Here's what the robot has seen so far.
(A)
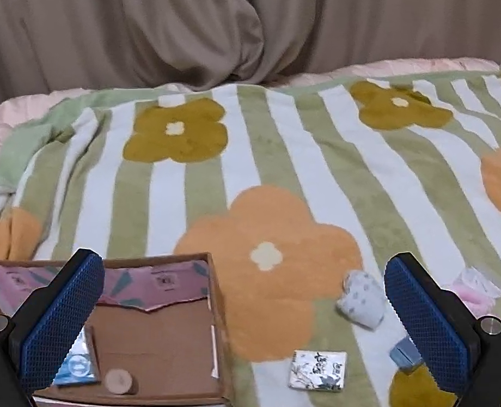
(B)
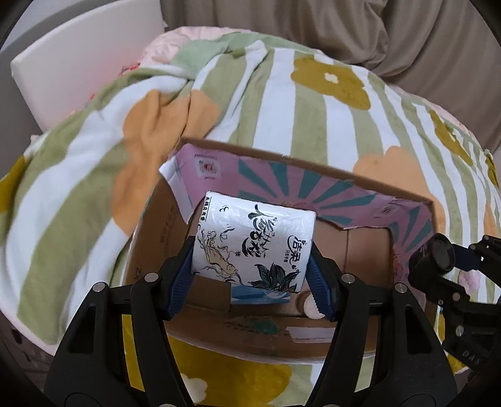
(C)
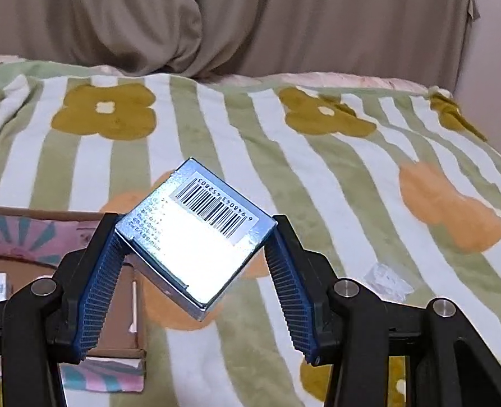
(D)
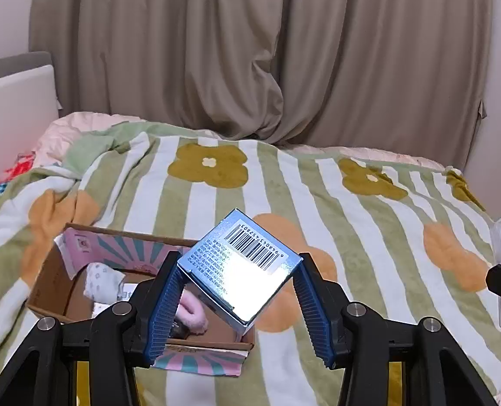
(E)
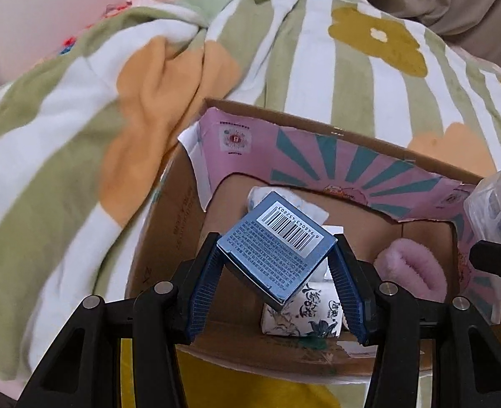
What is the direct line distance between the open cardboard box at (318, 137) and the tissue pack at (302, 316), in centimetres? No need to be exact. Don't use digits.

Fourteen centimetres.

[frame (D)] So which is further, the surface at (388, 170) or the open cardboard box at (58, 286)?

The surface at (388, 170).

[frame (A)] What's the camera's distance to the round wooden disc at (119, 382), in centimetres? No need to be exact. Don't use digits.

Thirty-three centimetres.

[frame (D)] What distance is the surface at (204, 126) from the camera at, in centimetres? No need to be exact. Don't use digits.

One hundred eight centimetres.

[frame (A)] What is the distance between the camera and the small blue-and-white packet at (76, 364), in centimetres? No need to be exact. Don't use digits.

Thirty-three centimetres.

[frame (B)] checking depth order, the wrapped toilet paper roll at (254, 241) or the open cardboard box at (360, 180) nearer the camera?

The wrapped toilet paper roll.

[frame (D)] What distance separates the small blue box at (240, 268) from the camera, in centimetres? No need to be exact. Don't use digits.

Ten centimetres.

